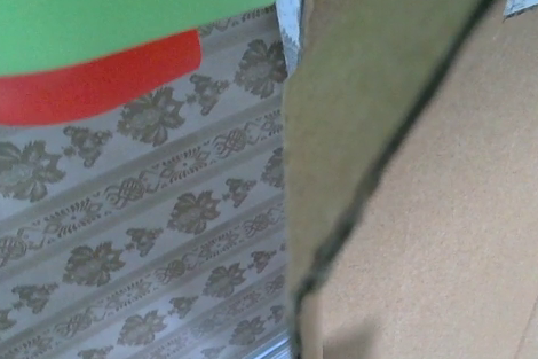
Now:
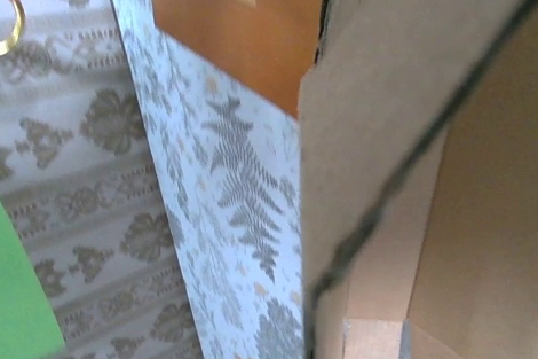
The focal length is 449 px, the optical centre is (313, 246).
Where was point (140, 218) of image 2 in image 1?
[254, 45]
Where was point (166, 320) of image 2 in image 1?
[277, 164]
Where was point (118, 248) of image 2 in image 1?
[232, 79]
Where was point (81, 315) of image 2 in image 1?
[199, 151]
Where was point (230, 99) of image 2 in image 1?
out of view
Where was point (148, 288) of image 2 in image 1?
[260, 127]
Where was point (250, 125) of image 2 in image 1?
out of view
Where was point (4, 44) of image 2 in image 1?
out of view
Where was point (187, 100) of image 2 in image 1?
out of view
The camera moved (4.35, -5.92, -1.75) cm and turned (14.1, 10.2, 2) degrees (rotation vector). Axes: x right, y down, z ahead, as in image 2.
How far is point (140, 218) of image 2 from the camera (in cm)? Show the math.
Same point in image 1: (254, 45)
Lens distortion: small
Corrected for the turn = (254, 45) rotated by (-14.1, -10.2, -2) degrees = (172, 165)
Parallax in y = 165 - 218 = -53 px
Pixels from centre = 165 - 246 = -81 px
Depth = (focal length × move down - pixels from centre × move ahead) / parallax = (449 × (-5.92) - (-81) × (-1.75)) / (-53) = (-2658.08 - 141.75) / (-53) = -2799.83 / (-53) = 52.8 cm
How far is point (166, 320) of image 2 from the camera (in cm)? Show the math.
Same point in image 1: (277, 164)
Lens distortion: small
Corrected for the turn = (277, 164) rotated by (-14.1, -10.2, -2) degrees = (194, 278)
Parallax in y = 278 - 320 = -42 px
Pixels from centre = 278 - 246 = 32 px
Depth = (focal length × move down - pixels from centre × move ahead) / parallax = (449 × (-5.92) - 32 × (-1.75)) / (-42) = (-2658.08 - (-56)) / (-42) = -2602.08 / (-42) = 62.0 cm
